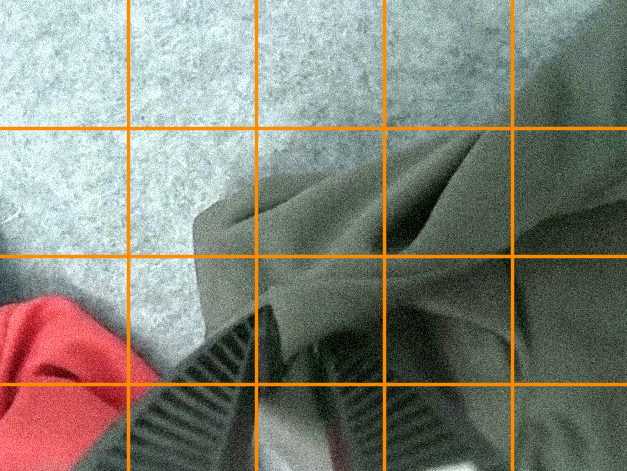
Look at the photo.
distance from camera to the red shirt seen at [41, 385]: 176 mm
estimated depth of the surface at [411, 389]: 100 mm
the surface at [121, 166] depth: 204 mm
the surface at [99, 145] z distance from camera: 206 mm
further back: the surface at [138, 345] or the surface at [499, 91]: the surface at [138, 345]
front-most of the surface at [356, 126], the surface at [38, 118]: the surface at [356, 126]
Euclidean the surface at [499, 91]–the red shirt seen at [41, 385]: 176 mm
